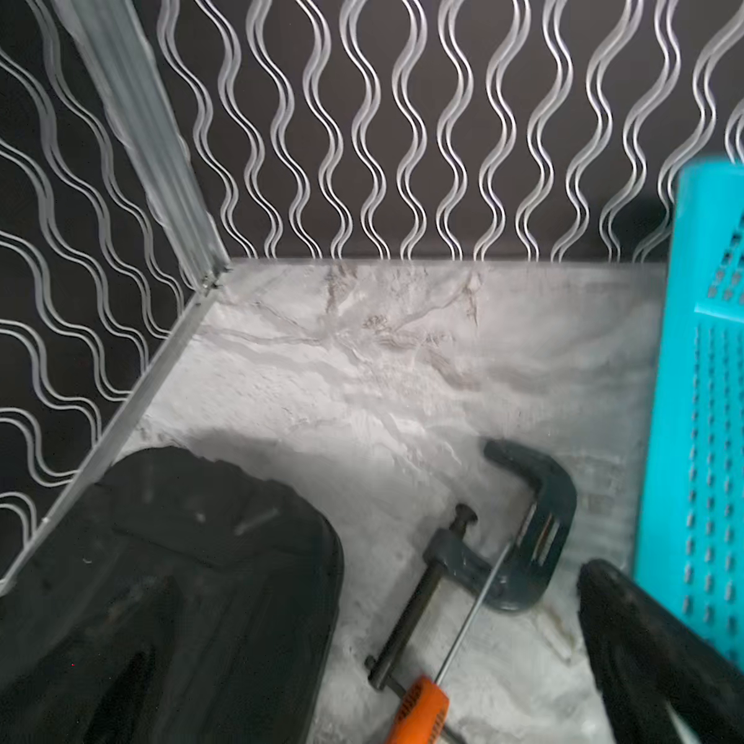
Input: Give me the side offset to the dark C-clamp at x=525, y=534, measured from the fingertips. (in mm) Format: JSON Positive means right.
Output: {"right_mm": 78}
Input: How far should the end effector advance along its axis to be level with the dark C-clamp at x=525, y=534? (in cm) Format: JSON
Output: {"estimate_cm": 9.9}
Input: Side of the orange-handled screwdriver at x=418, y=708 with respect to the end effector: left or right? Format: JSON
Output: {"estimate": "right"}
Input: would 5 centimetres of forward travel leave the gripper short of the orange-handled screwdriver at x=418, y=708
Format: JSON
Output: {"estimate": false}
